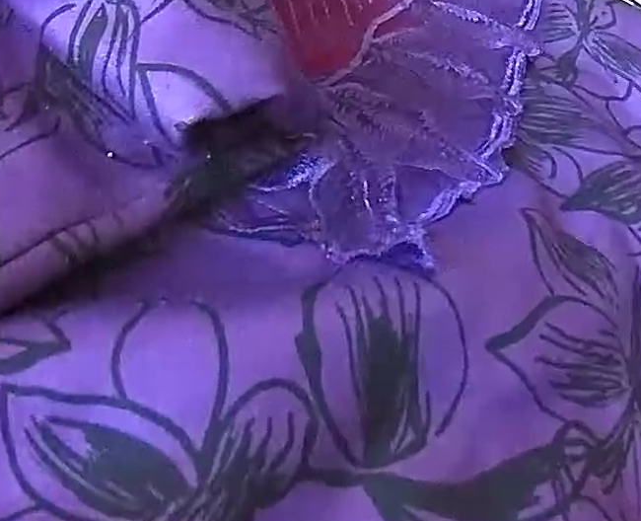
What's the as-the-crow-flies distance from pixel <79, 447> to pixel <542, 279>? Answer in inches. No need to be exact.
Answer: 5
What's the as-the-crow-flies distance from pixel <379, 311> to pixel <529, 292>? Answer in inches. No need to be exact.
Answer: 2
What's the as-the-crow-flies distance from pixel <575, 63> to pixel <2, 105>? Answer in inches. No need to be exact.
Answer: 10
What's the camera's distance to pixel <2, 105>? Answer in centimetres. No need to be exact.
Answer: 19
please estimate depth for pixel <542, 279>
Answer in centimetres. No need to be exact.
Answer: 21
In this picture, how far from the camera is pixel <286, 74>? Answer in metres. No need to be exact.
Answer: 0.19
